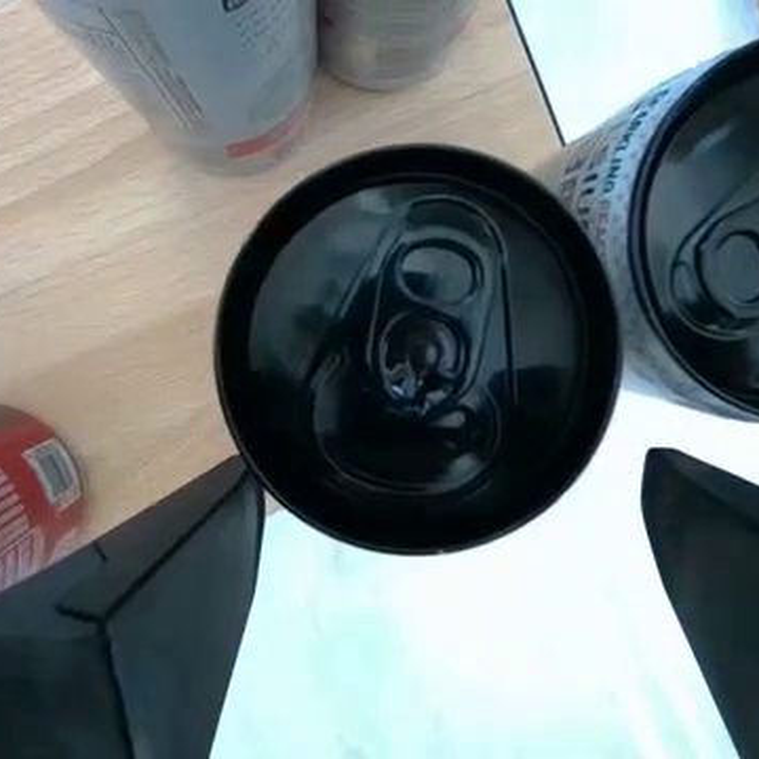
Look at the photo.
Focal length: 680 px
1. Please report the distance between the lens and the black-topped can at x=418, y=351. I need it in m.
0.089m
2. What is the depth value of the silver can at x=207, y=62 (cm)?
12.9cm
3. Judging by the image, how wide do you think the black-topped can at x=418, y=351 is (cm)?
5.2cm
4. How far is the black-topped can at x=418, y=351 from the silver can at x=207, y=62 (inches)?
3.1in
